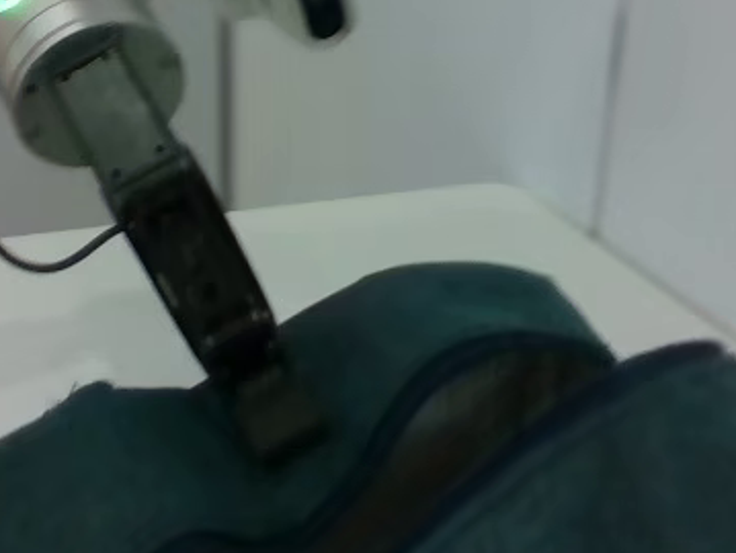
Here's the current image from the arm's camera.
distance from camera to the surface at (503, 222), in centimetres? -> 90.1 cm
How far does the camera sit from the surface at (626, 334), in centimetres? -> 76.5 cm
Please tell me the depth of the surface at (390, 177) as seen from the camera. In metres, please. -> 1.180 m
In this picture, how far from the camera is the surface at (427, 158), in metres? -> 1.096 m
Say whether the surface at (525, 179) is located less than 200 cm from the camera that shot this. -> yep
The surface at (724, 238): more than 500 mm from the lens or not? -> yep
